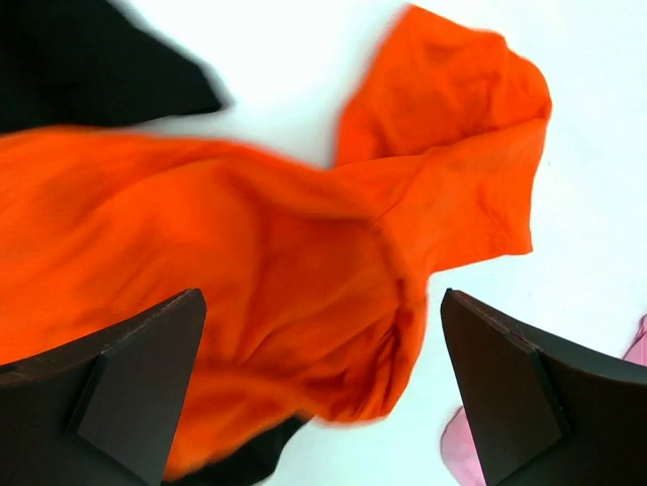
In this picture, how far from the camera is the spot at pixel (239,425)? The spot at pixel (239,425) lies at roughly 24.8 centimeters from the camera.
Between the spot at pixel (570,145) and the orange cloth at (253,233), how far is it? The vector from the orange cloth at (253,233) to the spot at pixel (570,145) has a length of 26.5 centimeters.
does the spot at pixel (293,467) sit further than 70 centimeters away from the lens No
